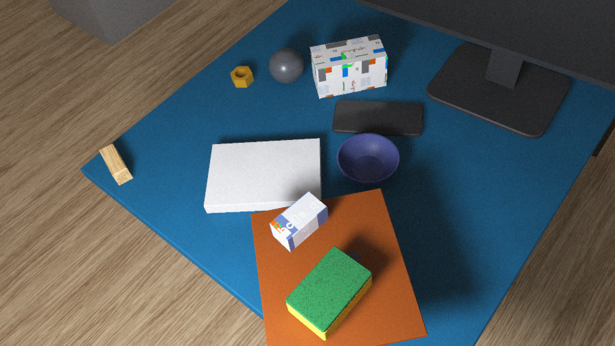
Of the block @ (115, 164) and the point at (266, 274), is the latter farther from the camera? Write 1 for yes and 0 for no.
0
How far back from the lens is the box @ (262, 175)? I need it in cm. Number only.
83.1
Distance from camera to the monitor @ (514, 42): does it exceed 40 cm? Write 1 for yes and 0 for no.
1
